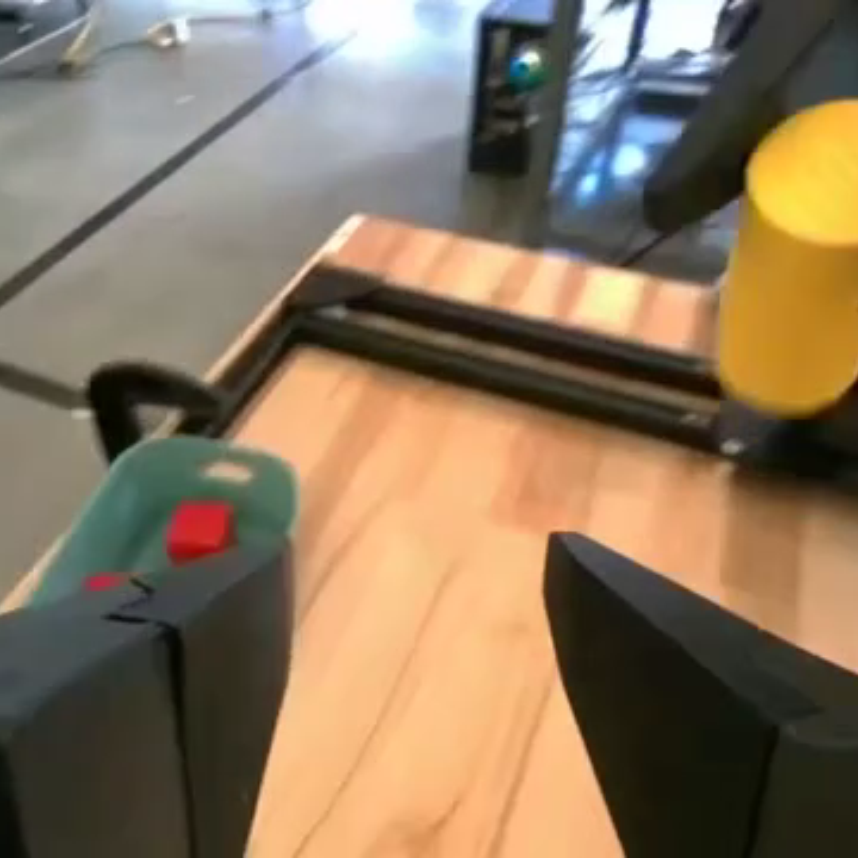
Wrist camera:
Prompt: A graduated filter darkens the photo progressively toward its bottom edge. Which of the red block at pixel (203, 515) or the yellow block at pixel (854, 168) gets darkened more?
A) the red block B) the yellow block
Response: A

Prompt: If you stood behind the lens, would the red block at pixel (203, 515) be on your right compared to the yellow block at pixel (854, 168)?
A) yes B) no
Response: B

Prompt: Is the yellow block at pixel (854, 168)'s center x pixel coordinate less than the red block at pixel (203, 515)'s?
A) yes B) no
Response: B

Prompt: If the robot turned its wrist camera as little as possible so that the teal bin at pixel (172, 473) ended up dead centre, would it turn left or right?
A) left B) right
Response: A

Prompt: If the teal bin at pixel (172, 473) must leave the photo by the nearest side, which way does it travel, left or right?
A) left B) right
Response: A

